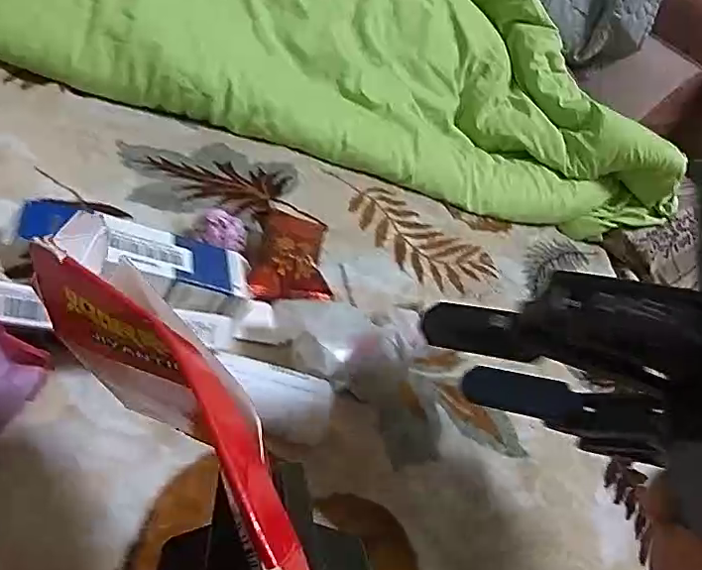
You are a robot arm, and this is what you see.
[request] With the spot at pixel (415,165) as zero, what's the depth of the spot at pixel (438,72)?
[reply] Depth difference is 10.8 centimeters.
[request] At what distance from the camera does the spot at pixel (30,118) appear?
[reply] Its depth is about 36.9 centimeters.
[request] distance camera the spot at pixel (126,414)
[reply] Looks like 22.8 centimeters.
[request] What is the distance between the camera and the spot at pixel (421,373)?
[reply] Around 36.2 centimeters.
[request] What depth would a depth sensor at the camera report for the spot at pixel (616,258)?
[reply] Depth: 79.7 centimeters.
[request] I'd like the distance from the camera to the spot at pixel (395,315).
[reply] 39.7 centimeters from the camera.
